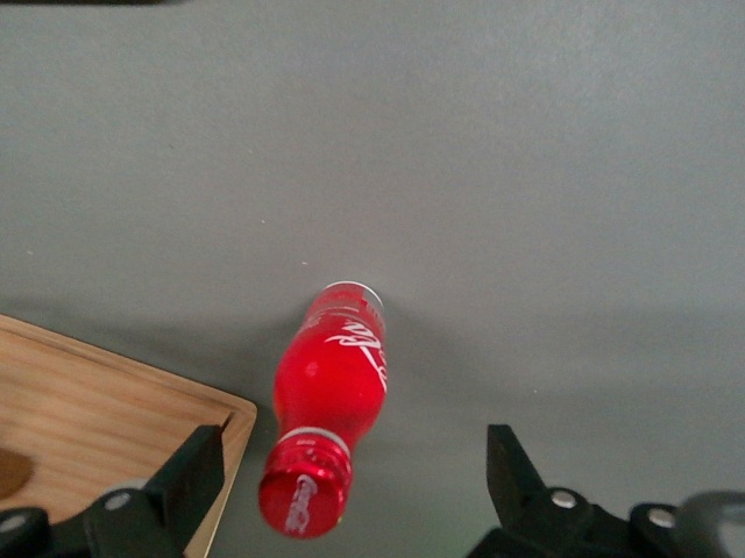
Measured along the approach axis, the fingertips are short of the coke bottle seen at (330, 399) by 0.03 m.
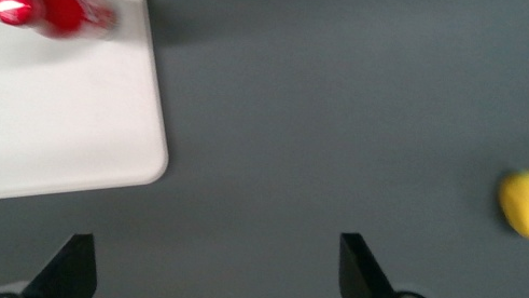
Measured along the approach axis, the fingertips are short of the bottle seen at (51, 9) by 0.20 m.
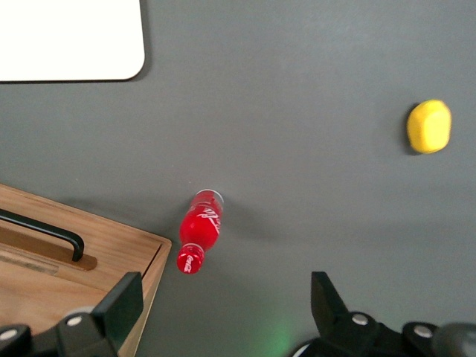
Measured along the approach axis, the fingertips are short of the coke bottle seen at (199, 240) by 0.20 m.
